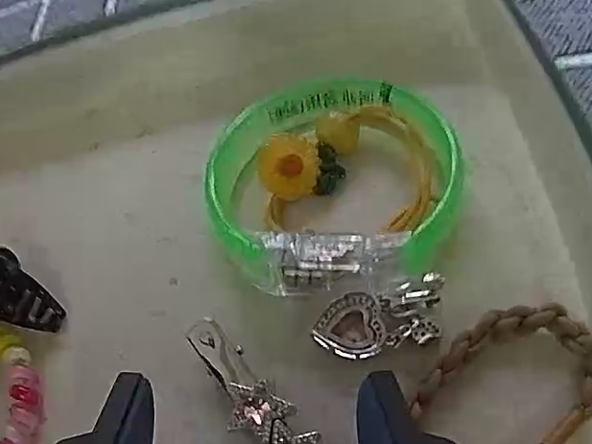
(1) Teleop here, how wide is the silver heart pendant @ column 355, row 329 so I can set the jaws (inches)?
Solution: 0.7
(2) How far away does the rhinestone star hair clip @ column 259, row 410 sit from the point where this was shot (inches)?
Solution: 5.5
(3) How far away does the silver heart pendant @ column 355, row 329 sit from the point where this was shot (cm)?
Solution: 14.6
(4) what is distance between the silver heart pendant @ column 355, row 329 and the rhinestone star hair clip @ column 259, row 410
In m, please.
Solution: 0.031
